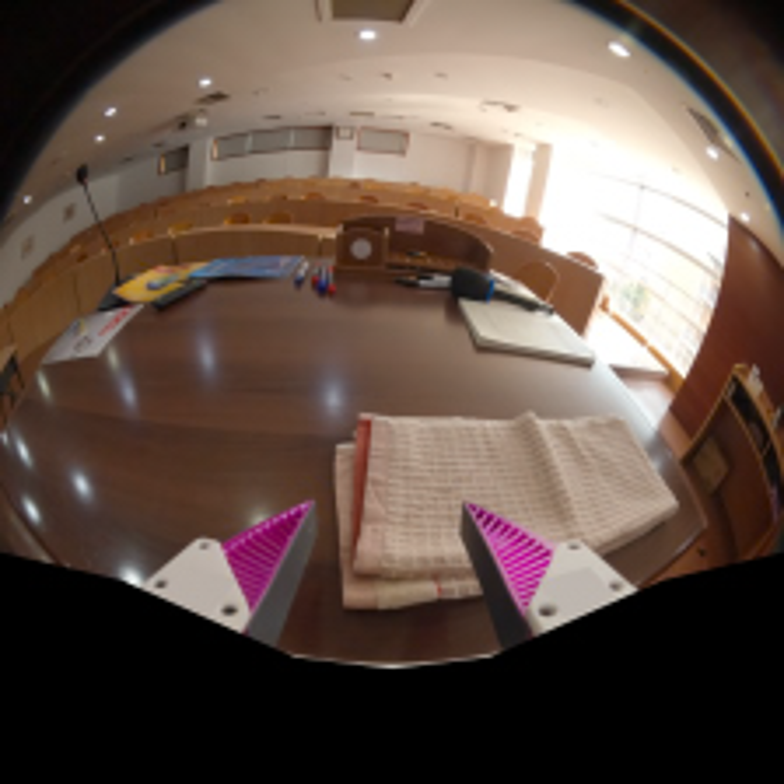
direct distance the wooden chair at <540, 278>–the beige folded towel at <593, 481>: 81 in
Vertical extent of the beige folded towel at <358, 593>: 1 in
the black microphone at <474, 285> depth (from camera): 24 in
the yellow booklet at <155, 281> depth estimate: 23 in
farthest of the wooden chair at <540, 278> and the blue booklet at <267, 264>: the wooden chair
